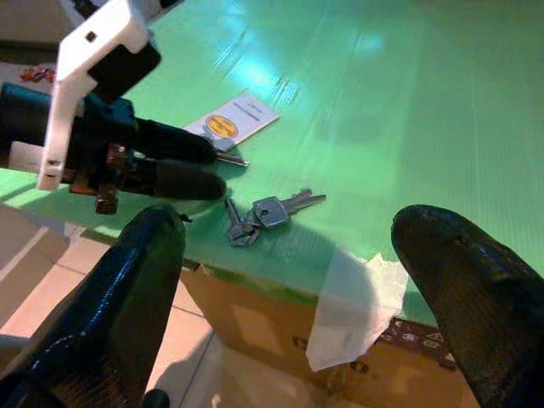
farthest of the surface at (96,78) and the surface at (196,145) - The surface at (196,145).
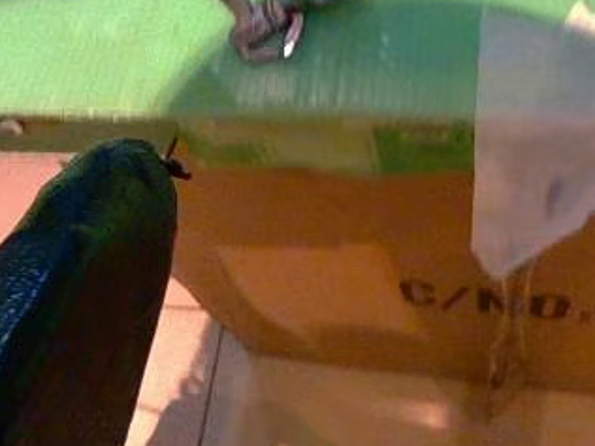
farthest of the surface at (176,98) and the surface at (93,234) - The surface at (176,98).
